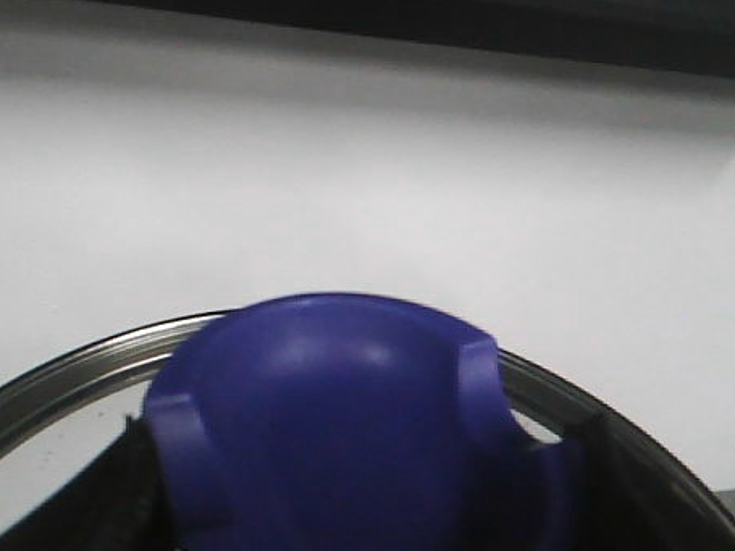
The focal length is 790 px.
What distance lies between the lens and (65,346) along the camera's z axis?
332 millimetres

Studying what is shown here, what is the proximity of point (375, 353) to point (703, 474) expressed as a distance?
0.485 metres

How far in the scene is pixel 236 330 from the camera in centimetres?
12.2

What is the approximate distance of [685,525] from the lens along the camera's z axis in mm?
85

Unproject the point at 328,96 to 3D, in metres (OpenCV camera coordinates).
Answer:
(-0.016, -0.072, 0.318)

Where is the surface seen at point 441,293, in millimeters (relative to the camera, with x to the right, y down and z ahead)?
(36, 9, 387)

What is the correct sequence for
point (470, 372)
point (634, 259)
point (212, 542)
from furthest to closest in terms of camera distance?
point (634, 259), point (470, 372), point (212, 542)

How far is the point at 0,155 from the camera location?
0.941 ft

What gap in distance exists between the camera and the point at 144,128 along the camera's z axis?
0.982 ft

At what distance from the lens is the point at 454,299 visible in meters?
0.392

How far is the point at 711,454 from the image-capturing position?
53.5cm

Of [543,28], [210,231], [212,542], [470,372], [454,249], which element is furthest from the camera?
[454,249]

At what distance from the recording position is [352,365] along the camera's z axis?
0.127 m

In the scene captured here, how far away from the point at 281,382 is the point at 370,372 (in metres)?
0.014

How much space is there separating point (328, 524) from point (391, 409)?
2.1 cm

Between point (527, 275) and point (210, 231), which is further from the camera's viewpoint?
point (527, 275)

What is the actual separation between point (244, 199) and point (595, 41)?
0.149 m

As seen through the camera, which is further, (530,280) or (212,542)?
(530,280)

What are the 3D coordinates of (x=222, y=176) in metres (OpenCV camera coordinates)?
(-0.059, -0.040, 0.320)

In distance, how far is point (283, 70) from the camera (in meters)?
0.307

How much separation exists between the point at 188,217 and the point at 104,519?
0.248 meters

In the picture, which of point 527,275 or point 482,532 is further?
point 527,275
